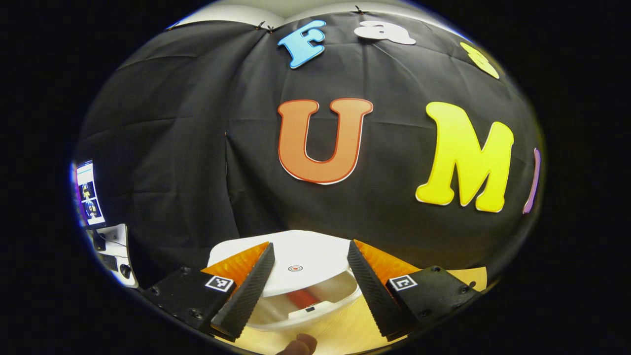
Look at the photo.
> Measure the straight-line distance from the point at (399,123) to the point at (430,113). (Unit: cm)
I get 9.5 cm.
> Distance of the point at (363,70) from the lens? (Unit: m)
Estimated at 0.337 m.
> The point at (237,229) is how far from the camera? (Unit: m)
The camera is 0.702 m from the point at (237,229).
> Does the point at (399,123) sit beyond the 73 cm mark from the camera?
No
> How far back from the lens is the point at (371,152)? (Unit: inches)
I'd say 14.6 in.
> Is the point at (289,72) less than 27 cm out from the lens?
No
